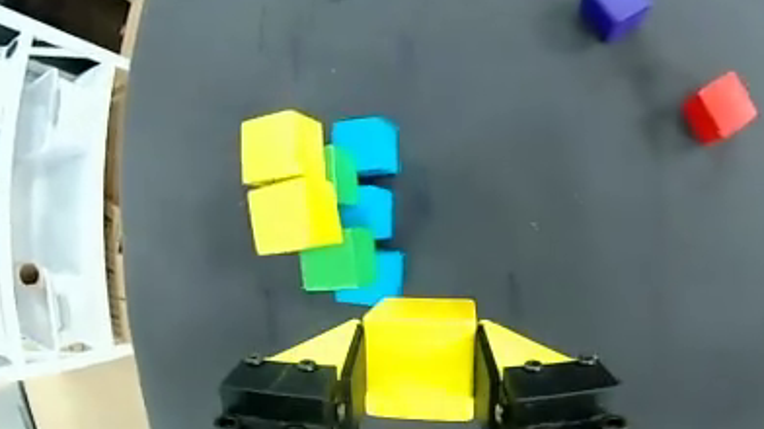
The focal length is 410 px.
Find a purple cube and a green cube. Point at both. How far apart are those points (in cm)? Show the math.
Purple cube: pixel (614, 0), depth ≈ 20.2 cm
Green cube: pixel (349, 264), depth ≈ 19.3 cm
Difference in the image plane ≈ 20.4 cm
Depth difference = 20.2 - 19.3 = 0.9 cm
Straight-line distance = sqrt(difference in the image plane^2 + depth difference^2) = sqrt(20.4^2 + 0.9^2) = 20.4 cm
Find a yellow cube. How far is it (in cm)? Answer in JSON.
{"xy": [279, 143], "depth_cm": 17.8}
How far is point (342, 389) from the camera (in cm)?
7.4
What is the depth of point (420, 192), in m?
0.249
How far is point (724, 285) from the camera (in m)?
0.193
